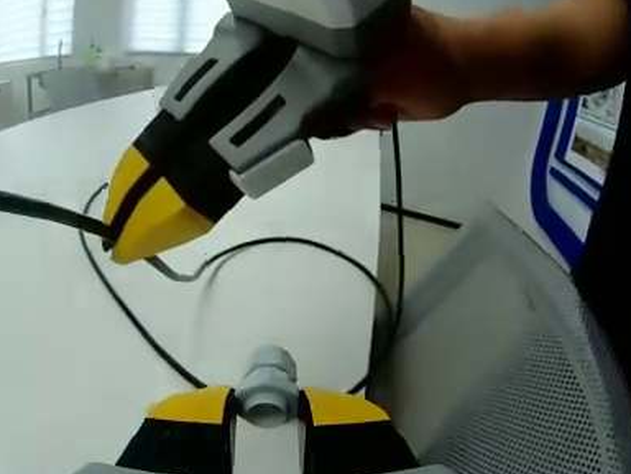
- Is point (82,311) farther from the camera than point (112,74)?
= nope
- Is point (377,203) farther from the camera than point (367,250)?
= yep
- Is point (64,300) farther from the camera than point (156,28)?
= nope
